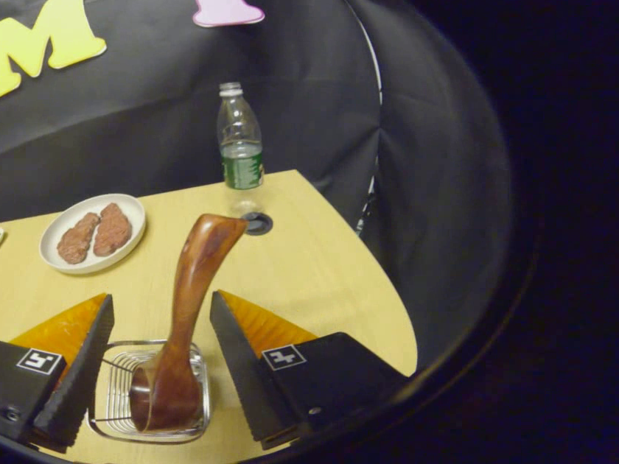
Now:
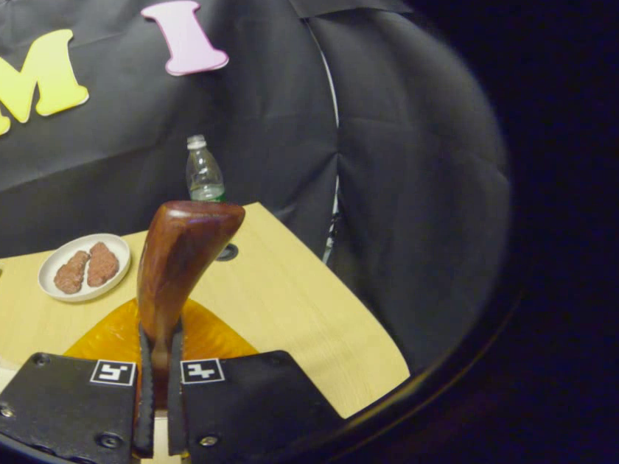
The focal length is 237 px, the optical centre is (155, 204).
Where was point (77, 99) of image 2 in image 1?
[94, 51]
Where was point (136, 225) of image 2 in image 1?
[157, 184]
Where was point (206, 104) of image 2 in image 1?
[239, 59]
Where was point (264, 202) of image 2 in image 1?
[301, 170]
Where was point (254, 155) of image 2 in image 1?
[291, 118]
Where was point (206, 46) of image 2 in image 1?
[239, 2]
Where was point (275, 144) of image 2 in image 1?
[315, 110]
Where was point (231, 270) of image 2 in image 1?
[261, 245]
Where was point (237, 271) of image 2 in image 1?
[268, 245]
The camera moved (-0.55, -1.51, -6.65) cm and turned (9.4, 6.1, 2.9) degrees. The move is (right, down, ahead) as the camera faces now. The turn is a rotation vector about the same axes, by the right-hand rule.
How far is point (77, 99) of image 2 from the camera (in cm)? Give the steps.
In image 1: (94, 51)
Lens distortion: too large to triangulate
Depth ≈ 52.8 cm
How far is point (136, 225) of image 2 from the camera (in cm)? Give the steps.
In image 1: (157, 184)
Lens distortion: small
Without the rotation = (157, 184) rotated by (-9.4, -6.1, -2.9) degrees = (132, 224)
Disparity in x = 132 - 136 = -4 px, too small to triangulate
Depth ≈ 68.1 cm
